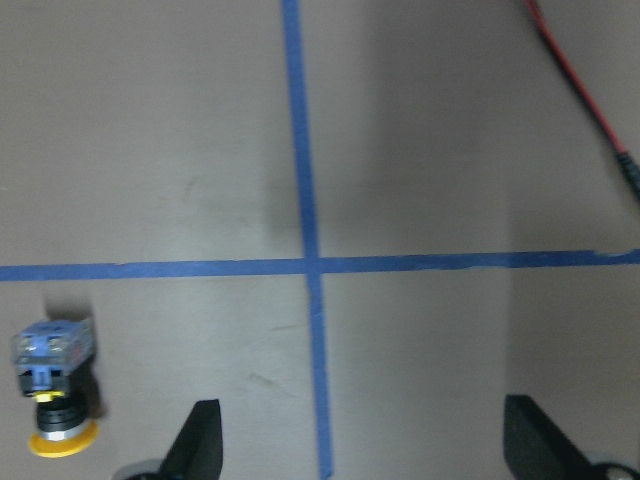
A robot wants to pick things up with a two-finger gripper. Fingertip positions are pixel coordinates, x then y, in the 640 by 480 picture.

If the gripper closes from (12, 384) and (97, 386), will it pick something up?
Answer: Yes

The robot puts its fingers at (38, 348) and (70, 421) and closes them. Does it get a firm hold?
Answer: No

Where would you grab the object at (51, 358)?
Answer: [[13, 386], [96, 385]]

